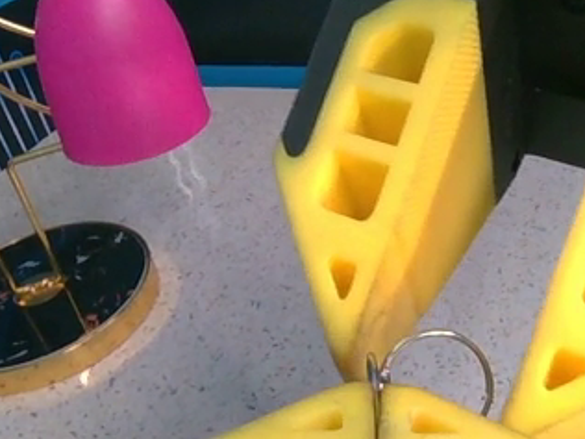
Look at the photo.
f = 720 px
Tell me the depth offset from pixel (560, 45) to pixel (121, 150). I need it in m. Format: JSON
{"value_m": 0.250}

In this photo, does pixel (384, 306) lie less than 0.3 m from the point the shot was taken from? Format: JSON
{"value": true}

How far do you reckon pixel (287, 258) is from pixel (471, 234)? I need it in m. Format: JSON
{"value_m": 0.386}

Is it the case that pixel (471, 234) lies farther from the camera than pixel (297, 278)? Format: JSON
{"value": false}

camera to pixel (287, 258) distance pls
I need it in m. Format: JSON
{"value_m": 0.528}

